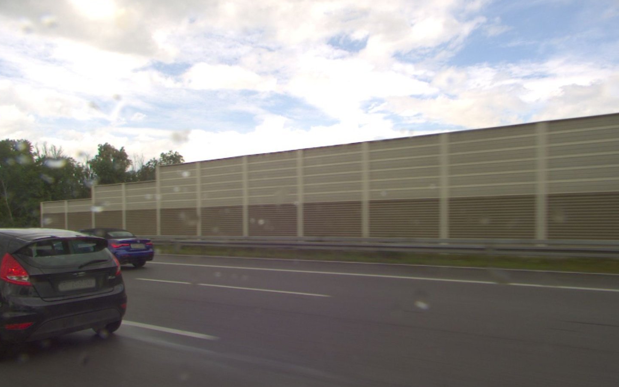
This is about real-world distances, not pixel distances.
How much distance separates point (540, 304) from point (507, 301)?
55cm

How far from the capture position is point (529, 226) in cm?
1893

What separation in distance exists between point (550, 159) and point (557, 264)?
19.2 feet

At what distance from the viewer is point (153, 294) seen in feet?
13.9

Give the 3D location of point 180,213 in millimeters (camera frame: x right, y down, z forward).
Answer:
(-9121, 1354, 29089)

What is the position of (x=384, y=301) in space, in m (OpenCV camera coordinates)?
(1.45, 2.02, 8.17)

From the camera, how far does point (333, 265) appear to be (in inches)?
597

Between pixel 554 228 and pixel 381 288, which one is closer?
pixel 381 288

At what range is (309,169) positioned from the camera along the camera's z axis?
24.4 meters

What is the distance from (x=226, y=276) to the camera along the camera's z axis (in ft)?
39.4

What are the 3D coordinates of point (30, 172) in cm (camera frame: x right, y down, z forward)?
(-4648, -337, 6758)

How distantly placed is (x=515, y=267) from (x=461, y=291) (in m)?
7.50

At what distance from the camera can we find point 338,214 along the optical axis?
76.4 feet

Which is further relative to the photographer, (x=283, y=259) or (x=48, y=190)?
(x=48, y=190)

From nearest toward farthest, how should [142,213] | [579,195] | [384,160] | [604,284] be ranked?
1. [604,284]
2. [579,195]
3. [384,160]
4. [142,213]

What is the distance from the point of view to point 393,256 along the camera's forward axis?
2055 cm

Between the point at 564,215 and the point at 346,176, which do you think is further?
the point at 346,176

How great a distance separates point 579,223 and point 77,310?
19596mm

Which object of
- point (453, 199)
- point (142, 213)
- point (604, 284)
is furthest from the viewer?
point (142, 213)

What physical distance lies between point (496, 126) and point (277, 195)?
1215cm

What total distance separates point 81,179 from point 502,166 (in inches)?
2701

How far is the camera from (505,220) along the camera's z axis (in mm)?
19371

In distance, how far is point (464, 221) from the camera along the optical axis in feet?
66.2
